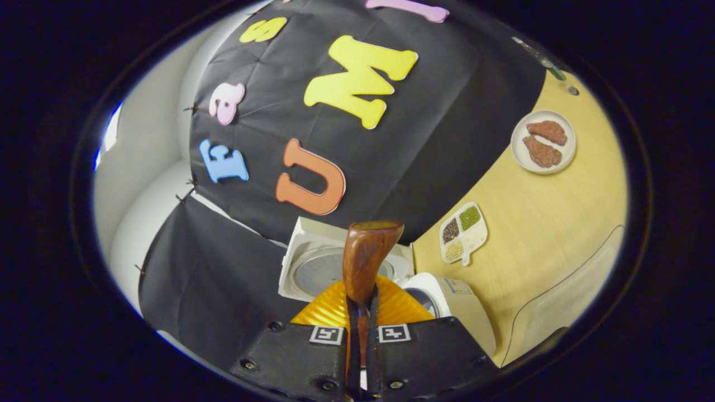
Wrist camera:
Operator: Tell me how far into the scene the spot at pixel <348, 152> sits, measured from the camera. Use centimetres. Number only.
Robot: 58.6
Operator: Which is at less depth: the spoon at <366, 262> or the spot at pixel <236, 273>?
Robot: spoon at <366, 262>
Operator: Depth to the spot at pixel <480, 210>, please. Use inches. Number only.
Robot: 16.5
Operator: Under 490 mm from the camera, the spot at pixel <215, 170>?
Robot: No
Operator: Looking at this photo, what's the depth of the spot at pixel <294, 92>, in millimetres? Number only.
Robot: 497
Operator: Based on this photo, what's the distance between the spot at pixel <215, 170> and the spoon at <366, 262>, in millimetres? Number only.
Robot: 945
